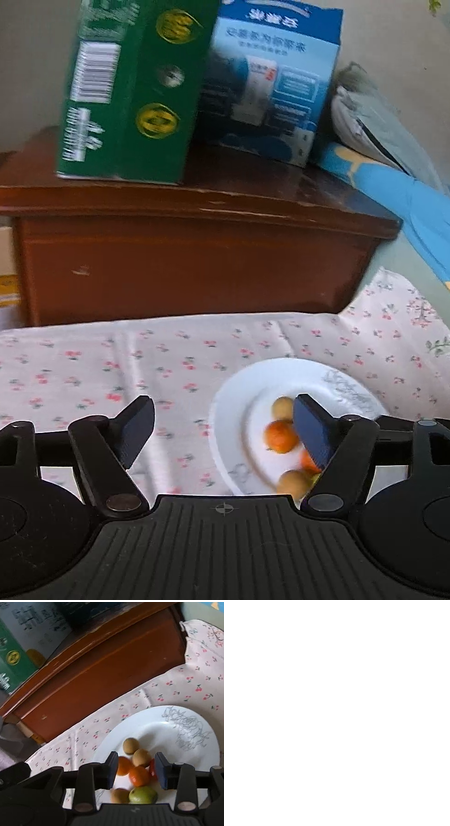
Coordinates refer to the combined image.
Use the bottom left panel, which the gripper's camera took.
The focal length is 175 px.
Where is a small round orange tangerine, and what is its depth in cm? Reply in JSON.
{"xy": [139, 776], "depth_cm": 21.8}
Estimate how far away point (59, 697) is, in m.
0.368
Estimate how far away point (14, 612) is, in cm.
25.8
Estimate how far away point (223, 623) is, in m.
0.200
